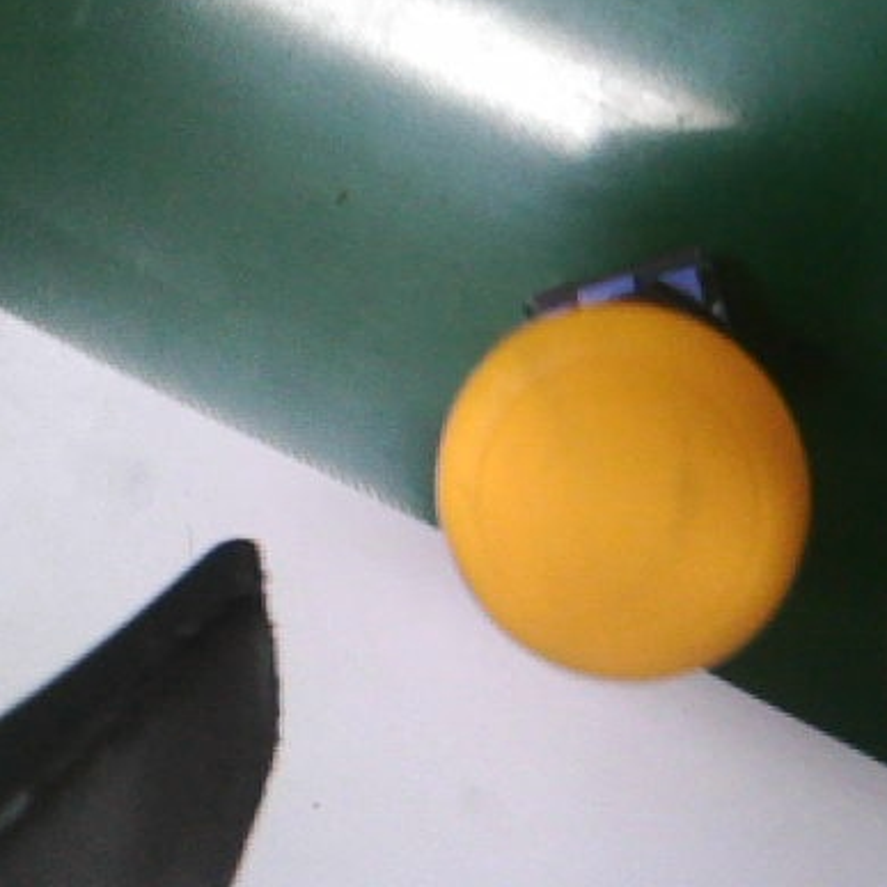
The real width of the yellow button located at column 622, row 468 is roughly four centimetres.
The yellow button located at column 622, row 468 is at a depth of twelve centimetres.
